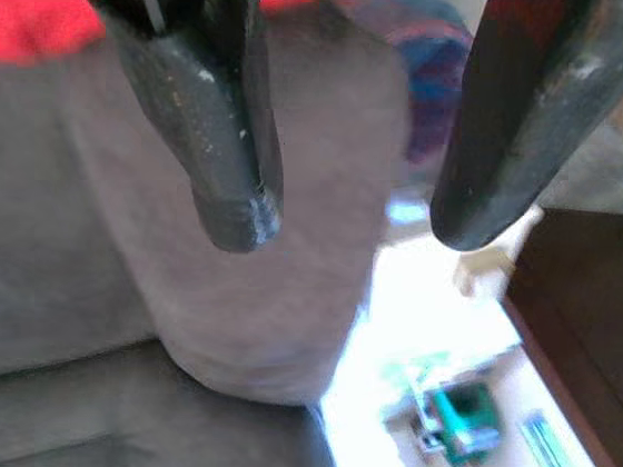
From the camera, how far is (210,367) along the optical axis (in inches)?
23.94

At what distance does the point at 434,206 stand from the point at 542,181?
0.037 m

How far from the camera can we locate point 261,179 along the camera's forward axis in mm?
72

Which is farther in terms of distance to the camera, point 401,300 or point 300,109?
point 401,300

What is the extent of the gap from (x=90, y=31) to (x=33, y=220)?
0.248 meters

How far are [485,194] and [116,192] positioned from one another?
0.341 metres

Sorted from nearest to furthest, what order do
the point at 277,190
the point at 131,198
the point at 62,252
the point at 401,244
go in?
the point at 277,190 → the point at 131,198 → the point at 62,252 → the point at 401,244

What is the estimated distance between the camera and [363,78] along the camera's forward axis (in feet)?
0.983

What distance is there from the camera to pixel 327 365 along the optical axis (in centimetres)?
63.7

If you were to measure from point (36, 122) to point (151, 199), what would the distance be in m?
0.142

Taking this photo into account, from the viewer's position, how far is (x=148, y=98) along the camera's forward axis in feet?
0.187

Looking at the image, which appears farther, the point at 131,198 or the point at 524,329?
the point at 524,329

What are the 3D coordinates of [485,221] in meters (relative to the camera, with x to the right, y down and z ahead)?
(0.034, -0.002, 0.085)

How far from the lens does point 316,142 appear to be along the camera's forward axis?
310 mm

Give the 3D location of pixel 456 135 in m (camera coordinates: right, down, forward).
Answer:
(0.030, -0.020, 0.090)

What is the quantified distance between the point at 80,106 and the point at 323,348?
1.305 feet

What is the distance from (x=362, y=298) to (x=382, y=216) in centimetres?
15.7

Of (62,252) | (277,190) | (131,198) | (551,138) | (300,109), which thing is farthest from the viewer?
(62,252)

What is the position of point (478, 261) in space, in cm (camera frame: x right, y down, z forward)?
(34.3, 5.9, 88.6)

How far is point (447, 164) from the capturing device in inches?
3.79

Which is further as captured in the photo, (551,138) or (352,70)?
(352,70)

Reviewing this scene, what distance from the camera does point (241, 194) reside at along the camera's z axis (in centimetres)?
7.2

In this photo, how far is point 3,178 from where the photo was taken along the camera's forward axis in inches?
16.09
